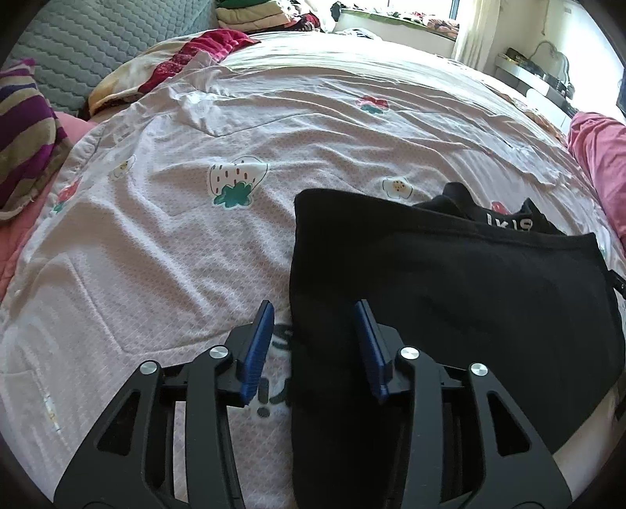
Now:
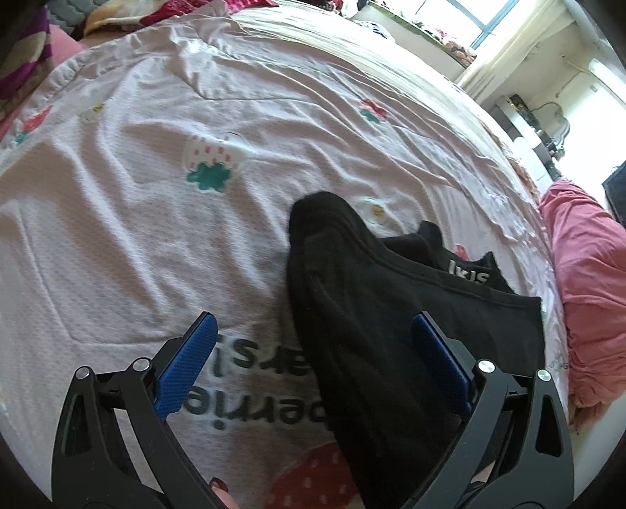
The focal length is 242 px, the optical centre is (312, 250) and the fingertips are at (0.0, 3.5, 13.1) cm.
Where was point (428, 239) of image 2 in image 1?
[454, 198]
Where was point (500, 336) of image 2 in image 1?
[560, 280]
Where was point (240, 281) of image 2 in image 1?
[273, 272]
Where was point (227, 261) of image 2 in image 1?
[259, 259]
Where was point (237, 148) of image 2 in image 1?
[252, 165]
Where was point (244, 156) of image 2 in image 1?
[259, 170]
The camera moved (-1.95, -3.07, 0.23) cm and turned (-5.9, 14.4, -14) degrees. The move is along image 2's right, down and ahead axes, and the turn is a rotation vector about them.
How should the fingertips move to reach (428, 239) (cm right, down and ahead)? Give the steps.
Match in image 1: (454, 198)
Lens distortion: too large to triangulate
Estimated depth ≈ 20.8 cm
Right of the camera ≈ 10.8 cm
Down from the camera ≈ -1.0 cm
Offset = (right, down, depth) - fingertips = (10.8, -1.0, 20.8) - (0.0, 3.5, 13.1) = (10.8, -4.5, 7.7) cm
Between the fingers? no
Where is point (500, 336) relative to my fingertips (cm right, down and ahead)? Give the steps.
Match in image 1: (560, 280)
Lens distortion: too large to triangulate
Estimated depth ≈ 20.0 cm
Right of the camera ≈ 21.3 cm
Down from the camera ≈ 9.8 cm
Offset = (right, down, depth) - fingertips = (21.3, 9.8, 20.0) - (0.0, 3.5, 13.1) = (21.3, 6.3, 6.9) cm
Between the fingers? no
